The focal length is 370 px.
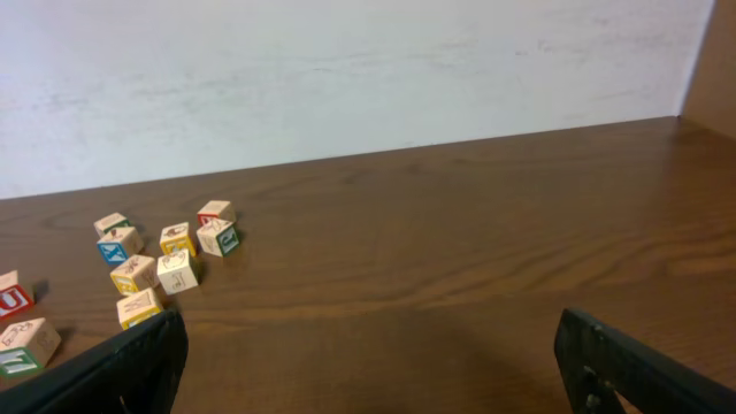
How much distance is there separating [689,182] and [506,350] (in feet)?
1.164

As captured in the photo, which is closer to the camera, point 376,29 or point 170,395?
point 170,395

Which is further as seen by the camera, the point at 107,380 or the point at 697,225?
the point at 697,225

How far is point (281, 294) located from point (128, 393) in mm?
283

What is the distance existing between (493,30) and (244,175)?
437 millimetres

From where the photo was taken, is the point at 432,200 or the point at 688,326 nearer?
the point at 688,326

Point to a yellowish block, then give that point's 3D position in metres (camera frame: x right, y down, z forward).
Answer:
(137,309), at (-0.191, 0.088, 0.312)

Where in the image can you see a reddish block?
(14,292)

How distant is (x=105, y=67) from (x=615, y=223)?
2.266 ft

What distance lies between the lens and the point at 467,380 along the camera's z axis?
258 millimetres

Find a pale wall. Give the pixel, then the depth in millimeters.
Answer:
(344, 69), 553 millimeters

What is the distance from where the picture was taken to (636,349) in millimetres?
73

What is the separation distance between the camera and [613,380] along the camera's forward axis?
7.4cm

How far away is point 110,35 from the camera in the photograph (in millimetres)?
514

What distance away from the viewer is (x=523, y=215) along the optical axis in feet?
1.377

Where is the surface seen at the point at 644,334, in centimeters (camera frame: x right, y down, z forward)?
(20.7, 9.5, 27.3)

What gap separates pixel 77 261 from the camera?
17.23 inches

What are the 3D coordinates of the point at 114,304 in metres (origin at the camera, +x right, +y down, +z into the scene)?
(-0.247, 0.098, 0.366)

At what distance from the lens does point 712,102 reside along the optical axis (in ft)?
1.835

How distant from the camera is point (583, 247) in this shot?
361 mm

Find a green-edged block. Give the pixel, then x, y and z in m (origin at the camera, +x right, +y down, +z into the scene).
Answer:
(24, 344), at (-0.269, 0.110, 0.293)
